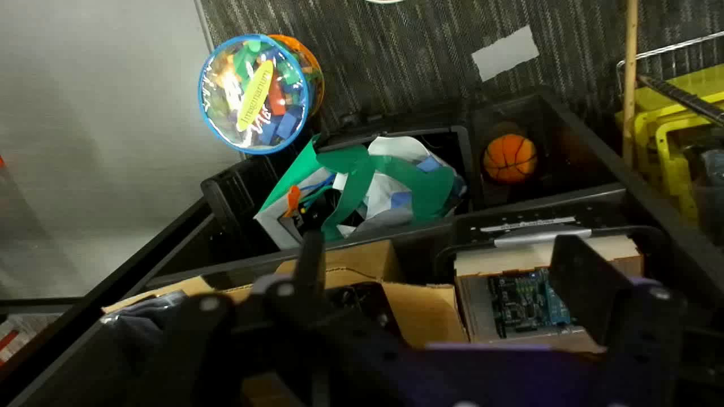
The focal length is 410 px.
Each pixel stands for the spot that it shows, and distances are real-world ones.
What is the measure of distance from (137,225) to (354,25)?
3.472 ft

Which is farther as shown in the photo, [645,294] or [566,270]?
[566,270]

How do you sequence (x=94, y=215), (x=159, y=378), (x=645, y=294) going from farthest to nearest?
(x=94, y=215) → (x=645, y=294) → (x=159, y=378)

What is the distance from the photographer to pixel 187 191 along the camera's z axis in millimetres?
1335

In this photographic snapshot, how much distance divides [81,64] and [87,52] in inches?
1.87

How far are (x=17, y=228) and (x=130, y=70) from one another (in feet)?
3.012

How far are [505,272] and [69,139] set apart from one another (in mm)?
1416

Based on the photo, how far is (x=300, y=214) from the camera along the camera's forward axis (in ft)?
3.176

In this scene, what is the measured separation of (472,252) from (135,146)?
116.8 cm

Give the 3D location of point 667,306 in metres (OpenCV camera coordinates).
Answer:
(0.081, 0.027, 0.110)

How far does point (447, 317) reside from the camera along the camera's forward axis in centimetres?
53.5

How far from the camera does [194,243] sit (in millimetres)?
1008

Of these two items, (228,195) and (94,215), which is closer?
(228,195)

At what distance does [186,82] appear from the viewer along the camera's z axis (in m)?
1.161

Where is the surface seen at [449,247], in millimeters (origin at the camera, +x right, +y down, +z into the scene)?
(112, 57, 534)

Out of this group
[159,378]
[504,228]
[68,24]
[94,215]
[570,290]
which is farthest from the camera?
[94,215]

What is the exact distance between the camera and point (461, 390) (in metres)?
0.073

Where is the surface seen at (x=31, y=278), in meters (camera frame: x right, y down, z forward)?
(-1.355, 0.311, 1.704)

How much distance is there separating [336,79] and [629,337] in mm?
982

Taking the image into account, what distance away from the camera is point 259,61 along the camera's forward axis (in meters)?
0.827

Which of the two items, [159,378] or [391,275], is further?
[391,275]

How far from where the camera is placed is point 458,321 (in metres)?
0.533

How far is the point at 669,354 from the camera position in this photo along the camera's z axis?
8.5 centimetres
